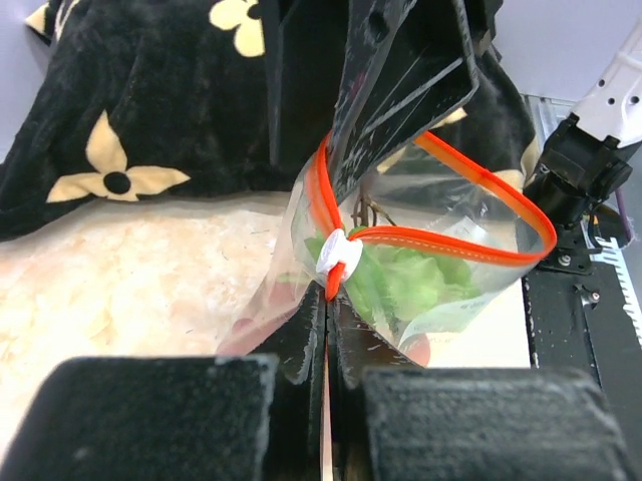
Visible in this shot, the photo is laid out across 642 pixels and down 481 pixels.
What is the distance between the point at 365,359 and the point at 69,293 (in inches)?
18.50

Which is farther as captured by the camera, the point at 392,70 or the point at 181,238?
the point at 181,238

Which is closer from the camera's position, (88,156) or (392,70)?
(392,70)

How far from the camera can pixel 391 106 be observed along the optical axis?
148 mm

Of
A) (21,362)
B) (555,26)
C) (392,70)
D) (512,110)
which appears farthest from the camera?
(555,26)

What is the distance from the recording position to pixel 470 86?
154 mm

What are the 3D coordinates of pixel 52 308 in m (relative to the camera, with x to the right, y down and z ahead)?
(-0.301, 0.074, 0.427)

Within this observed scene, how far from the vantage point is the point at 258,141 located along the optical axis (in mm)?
471

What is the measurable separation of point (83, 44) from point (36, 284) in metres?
0.275

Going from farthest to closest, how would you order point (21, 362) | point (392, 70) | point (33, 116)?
point (33, 116) → point (21, 362) → point (392, 70)

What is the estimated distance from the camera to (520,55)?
2.226ft

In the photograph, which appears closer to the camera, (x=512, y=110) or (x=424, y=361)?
(x=424, y=361)

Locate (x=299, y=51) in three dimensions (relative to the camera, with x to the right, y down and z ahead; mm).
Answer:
(-11, -76, 155)

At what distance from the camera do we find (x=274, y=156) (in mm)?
182

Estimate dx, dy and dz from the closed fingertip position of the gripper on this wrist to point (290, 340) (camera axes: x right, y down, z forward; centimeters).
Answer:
(-0.9, 0.4, -5.9)

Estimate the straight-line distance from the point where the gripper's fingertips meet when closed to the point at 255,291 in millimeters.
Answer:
315

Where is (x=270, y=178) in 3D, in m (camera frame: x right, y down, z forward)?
(-0.071, -0.079, 0.496)

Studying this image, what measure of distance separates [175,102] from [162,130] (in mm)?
35

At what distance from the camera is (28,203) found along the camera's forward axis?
1.426 ft

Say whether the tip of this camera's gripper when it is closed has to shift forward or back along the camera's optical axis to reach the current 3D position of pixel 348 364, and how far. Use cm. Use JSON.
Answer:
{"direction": "back", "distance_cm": 7.5}

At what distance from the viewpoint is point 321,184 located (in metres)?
0.145

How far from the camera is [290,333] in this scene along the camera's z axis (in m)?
0.095

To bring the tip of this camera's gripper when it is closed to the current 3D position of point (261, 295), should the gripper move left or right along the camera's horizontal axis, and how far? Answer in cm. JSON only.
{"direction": "left", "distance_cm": 7.4}

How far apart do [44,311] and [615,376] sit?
608 mm

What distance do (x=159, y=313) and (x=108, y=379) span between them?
433 mm

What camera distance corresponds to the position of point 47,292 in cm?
43.9

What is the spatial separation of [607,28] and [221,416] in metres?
0.823
